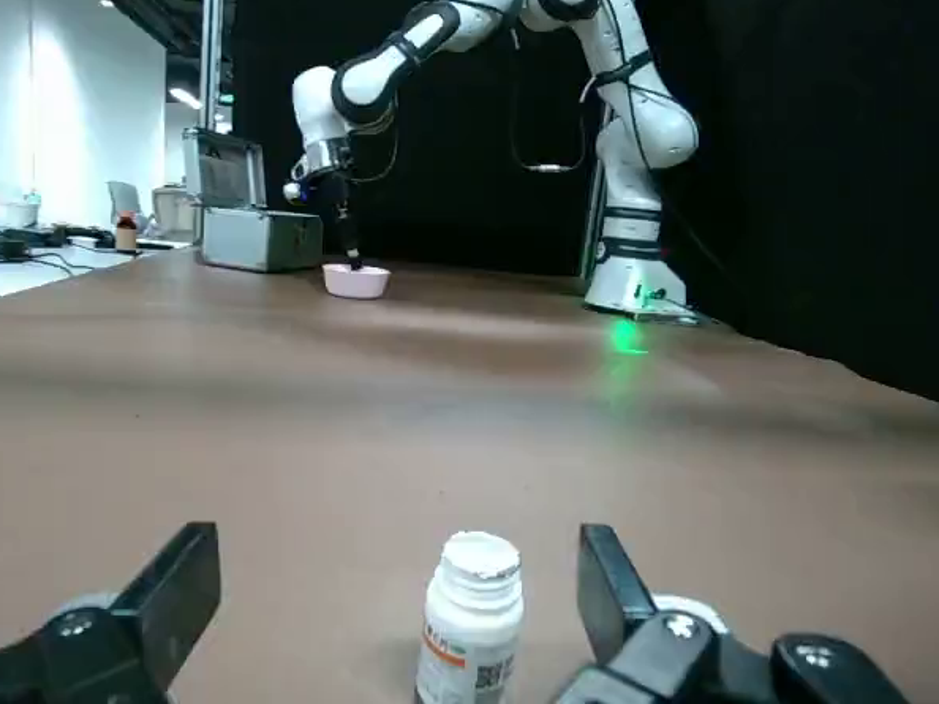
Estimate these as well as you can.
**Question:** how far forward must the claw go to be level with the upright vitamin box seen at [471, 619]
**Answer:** 1.5 inches.

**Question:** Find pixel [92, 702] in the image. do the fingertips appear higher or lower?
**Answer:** Higher.

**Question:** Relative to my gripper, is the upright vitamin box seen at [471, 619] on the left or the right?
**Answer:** Right.

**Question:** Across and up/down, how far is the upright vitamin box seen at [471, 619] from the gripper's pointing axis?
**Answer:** Right by 0.8 inches / down by 1.9 inches.

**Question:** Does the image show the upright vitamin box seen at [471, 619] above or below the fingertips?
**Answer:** Below.

